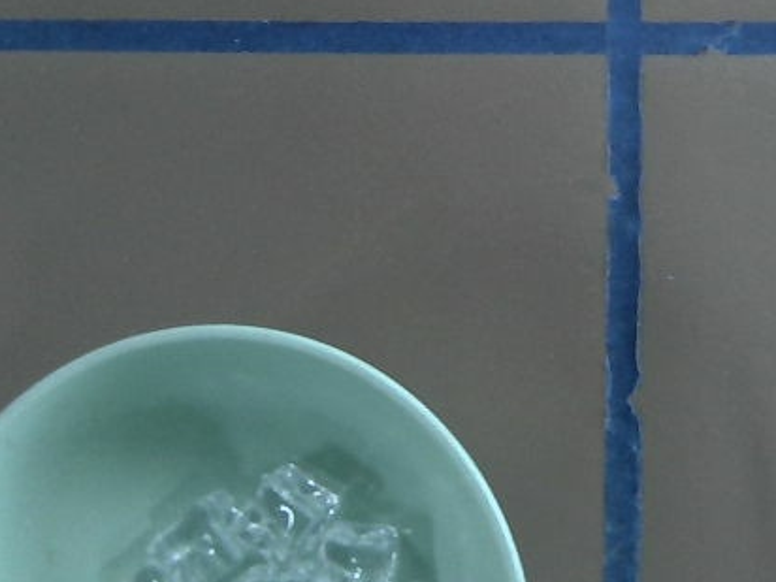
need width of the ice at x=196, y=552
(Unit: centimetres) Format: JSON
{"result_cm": 2.2}
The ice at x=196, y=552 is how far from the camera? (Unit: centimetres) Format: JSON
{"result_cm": 22.9}
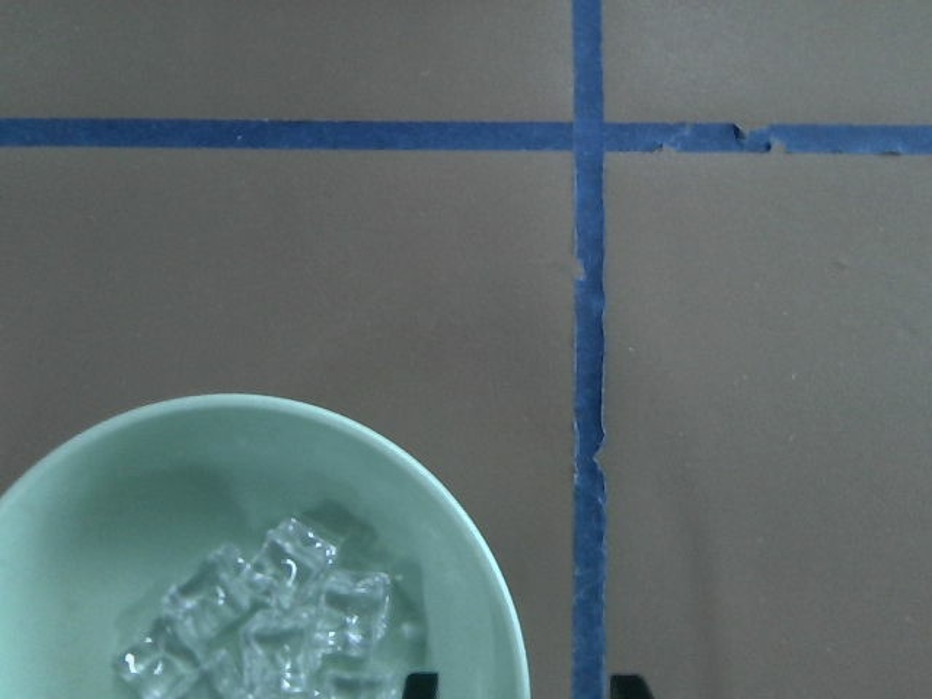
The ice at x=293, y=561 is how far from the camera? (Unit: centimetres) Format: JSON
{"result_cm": 19.5}
